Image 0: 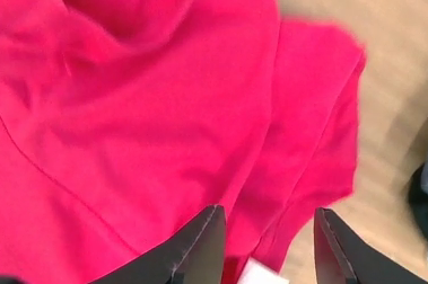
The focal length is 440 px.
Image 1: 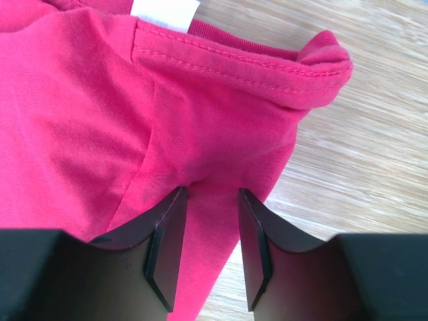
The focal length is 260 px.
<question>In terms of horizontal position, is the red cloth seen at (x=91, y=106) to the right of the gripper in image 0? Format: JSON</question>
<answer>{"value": false}</answer>
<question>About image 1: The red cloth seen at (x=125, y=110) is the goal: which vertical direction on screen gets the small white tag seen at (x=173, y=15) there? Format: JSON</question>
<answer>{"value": "down"}</answer>
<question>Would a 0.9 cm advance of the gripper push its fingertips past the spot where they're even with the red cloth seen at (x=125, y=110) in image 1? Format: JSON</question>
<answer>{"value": false}</answer>
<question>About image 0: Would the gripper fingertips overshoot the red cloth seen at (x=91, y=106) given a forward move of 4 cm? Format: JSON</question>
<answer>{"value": false}</answer>
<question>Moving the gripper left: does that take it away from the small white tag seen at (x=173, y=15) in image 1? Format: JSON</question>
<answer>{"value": false}</answer>
